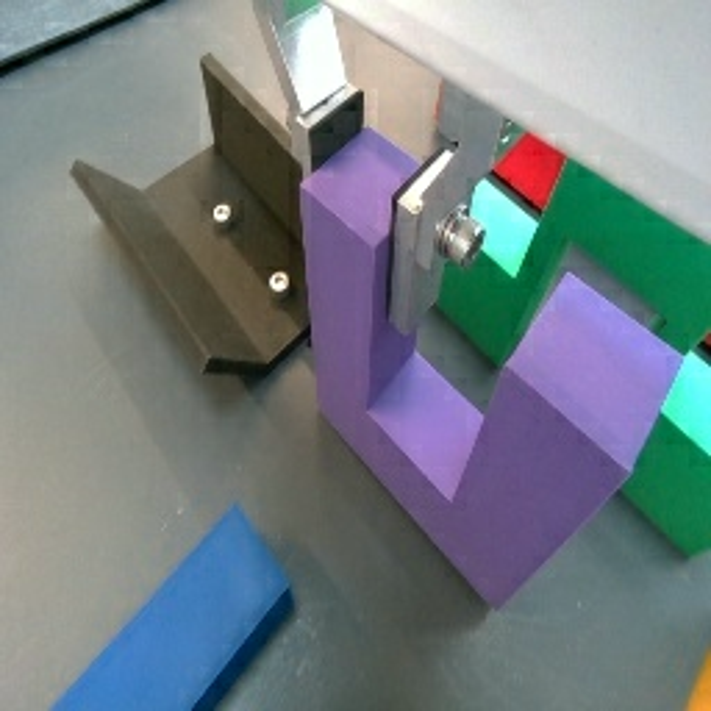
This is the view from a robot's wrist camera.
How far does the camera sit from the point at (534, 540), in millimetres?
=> Around 126 millimetres.
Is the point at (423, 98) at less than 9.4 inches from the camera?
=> no
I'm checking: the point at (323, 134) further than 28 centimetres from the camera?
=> no
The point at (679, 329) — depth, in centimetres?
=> It's 14.5 centimetres away.
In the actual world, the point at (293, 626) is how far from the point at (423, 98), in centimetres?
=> 27.3 centimetres or so.
